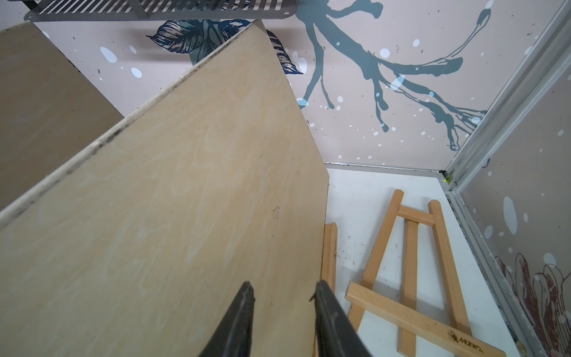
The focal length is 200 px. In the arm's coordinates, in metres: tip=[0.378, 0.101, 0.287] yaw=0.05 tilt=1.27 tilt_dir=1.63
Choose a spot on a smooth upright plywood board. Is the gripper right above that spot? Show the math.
Smooth upright plywood board: at (185, 185)
Spot straight below the gripper: (290, 348)
Error right in the image ≈ -0.065 m
Error up in the image ≈ 0.057 m
Image right, in the arm's axes = (cos(yaw), sin(yaw)) = (cos(0.05), sin(0.05)) = (0.999, 0.050)
Image up, in the arm's axes = (-sin(yaw), cos(yaw)) = (-0.050, 0.999)
Move = error right × image right + error up × image up = -0.065 × (0.999, 0.050) + 0.057 × (-0.050, 0.999) = (-0.068, 0.054) m
Goal = tip + move = (0.378, 0.101) + (-0.068, 0.054) = (0.310, 0.155) m
Length of the move = √((-0.068)² + 0.054²) = 0.087 m
Lined up (within 0.02 m)? 0.087 ≥ 0.02, so no
